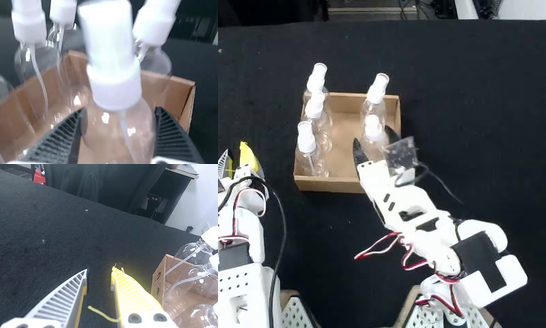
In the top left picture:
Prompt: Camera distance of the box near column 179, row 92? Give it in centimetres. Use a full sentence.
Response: The z-distance from the camera to the box near column 179, row 92 is 19.1 centimetres.

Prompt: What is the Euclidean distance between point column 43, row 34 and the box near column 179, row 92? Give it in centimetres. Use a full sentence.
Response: The Euclidean distance from point column 43, row 34 to the box near column 179, row 92 measures 14.8 centimetres.

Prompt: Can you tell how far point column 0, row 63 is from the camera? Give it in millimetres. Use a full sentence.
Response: Point column 0, row 63 appears at a camera distance of 303 millimetres.

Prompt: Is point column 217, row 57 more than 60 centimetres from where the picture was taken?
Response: no

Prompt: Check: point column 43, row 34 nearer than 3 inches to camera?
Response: no

